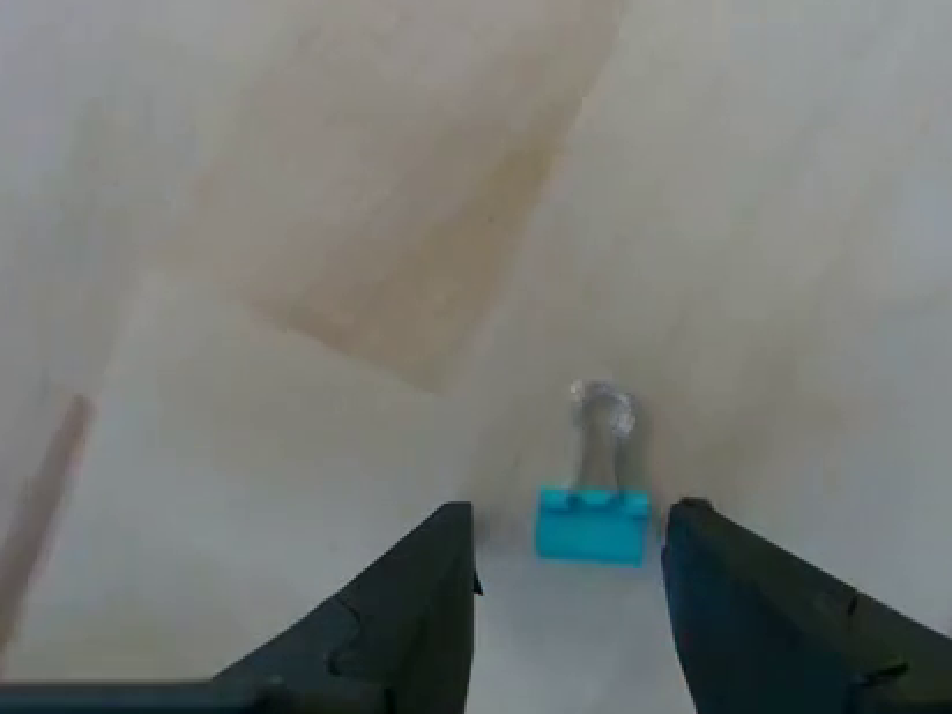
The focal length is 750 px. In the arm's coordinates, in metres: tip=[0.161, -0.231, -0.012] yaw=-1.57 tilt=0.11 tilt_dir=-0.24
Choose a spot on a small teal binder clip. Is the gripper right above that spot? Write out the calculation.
Small teal binder clip: pixel (592, 518)
Going straight down, the gripper lands at: (583, 539)
Offset right in the picture ≈ 0.001 m
Offset up in the picture ≈ 0.004 m
Picture right, in the arm's axes = (cos(yaw), sin(yaw)) = (cos(-1.57), sin(-1.57)) = (0.001, -1.000)
Picture up, in the arm's axes = (-sin(yaw), cos(yaw)) = (1.000, 0.001)
Move = offset right × picture right + offset up × picture up = 0.001 × (0.001, -1.000) + 0.004 × (1.000, 0.001) = (0.004, -0.001) m
Target = tip + move = (0.161, -0.231) + (0.004, -0.001) = (0.165, -0.232) m
Distance to move = √(0.004² + (-0.001)²) = 0.004 m
Lined up (within 0.02 m)? 0.004 < 0.02, so yes
